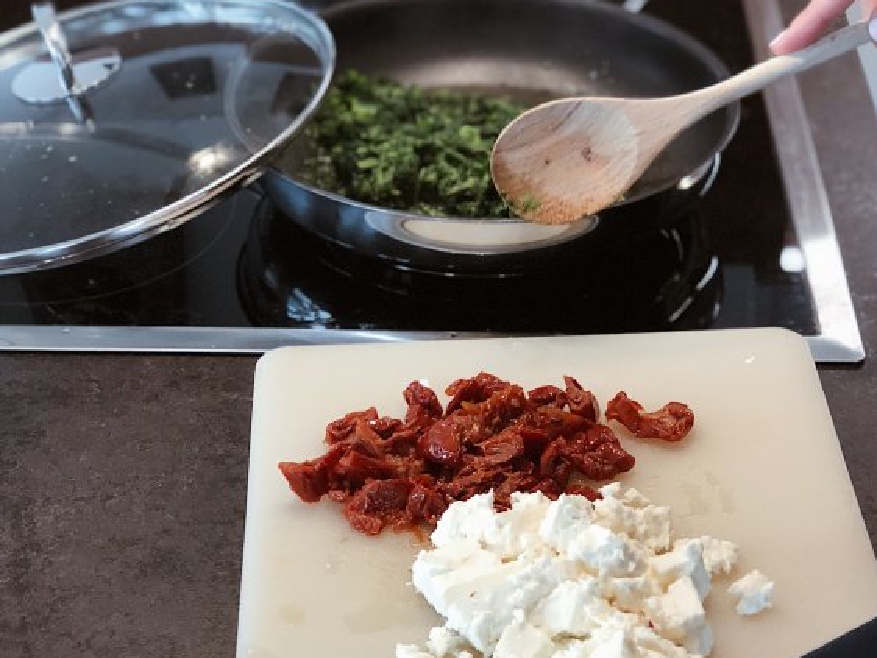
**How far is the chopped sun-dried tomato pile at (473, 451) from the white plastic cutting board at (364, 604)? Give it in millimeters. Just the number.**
90

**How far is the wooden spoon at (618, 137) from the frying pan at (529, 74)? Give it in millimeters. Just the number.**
221

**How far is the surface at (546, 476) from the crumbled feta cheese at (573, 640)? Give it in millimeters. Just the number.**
103

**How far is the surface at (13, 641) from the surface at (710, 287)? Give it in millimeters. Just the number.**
389

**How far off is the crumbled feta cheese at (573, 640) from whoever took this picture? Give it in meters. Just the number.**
0.89

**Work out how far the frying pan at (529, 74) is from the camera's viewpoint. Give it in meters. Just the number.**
1.29

